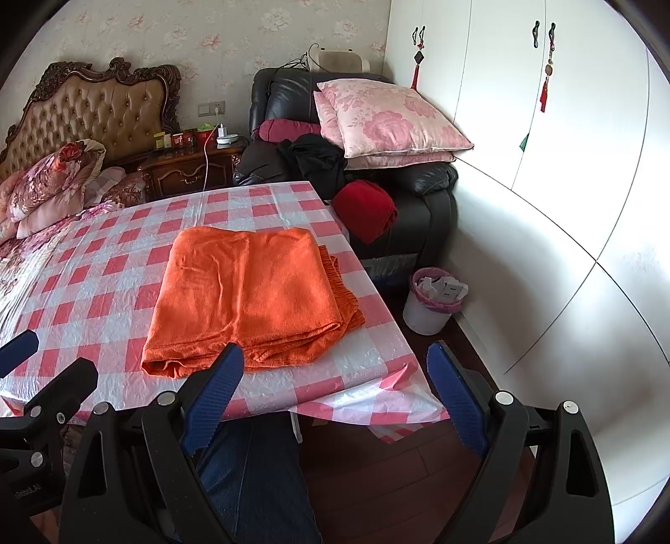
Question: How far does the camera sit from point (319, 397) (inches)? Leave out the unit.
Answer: 10.7

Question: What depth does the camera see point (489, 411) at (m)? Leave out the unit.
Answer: 0.064

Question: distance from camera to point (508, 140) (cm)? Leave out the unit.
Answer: 66.1

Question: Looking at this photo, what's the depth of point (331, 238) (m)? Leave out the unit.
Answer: 0.487

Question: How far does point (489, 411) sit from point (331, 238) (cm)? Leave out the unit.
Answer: 44.3

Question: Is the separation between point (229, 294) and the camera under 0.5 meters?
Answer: yes

